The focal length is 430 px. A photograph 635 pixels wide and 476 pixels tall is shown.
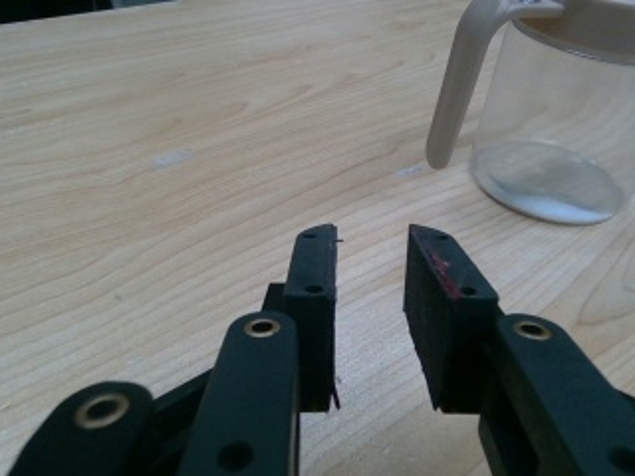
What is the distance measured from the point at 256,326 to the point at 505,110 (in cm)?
16.4

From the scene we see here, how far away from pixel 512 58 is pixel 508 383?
0.512 feet

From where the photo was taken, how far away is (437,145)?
18.4 cm

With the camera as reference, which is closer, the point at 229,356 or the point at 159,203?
the point at 229,356

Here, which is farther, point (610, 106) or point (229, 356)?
point (610, 106)

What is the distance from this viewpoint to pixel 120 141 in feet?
0.800

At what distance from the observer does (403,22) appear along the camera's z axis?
0.397 meters

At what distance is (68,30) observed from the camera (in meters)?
0.368

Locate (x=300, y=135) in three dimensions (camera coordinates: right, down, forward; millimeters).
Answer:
(-10, -59, 251)

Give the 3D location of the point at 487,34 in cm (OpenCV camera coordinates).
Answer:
(6.0, -7.2, 15.0)

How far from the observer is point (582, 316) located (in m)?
0.159

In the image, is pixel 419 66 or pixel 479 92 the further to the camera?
pixel 419 66

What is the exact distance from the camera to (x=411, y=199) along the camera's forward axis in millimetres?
209

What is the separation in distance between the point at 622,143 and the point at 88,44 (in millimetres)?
370

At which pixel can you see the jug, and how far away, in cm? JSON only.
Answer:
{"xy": [582, 127], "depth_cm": 16.6}

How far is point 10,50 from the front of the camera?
0.333m

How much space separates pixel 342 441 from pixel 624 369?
0.100m

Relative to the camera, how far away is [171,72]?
1.018ft
